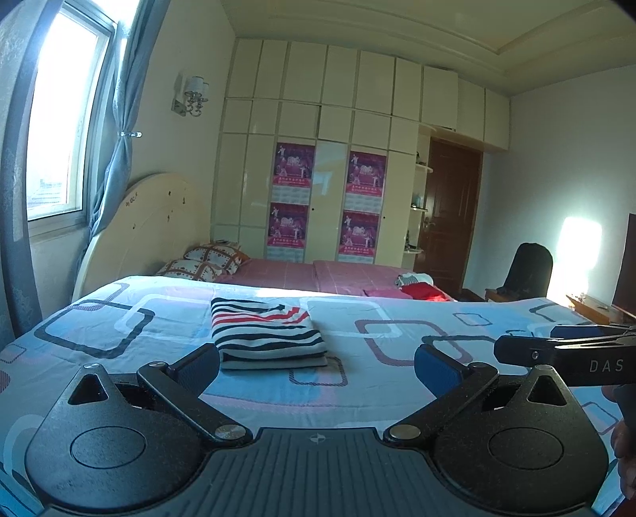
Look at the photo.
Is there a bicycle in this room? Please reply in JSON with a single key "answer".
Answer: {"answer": "no"}
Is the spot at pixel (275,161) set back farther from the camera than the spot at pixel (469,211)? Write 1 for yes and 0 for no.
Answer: 0
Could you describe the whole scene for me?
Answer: This is a bright bedroom with a window and curtains on the left, a wall of pale cabinets with pink posters at the back, and a brown door to the right of them. A striped piece of clothing lies folded on a light patterned bedspread, with pink bedding and patterned pillows beyond it. Dark gripper parts fill the bottom of the view, and part of another device and a hand show at the right edge.
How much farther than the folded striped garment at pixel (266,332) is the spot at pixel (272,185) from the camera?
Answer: roughly 2.29 meters
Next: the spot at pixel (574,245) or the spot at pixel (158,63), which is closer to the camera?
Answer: the spot at pixel (158,63)
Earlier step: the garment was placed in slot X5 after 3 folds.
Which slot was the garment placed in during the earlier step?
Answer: Slot X5
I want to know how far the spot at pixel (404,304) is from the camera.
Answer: roughly 0.99 meters
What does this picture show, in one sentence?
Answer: It shows a bedroom seen from behind a dark gripper, with a folded striped garment lying on a patterned bedspread.
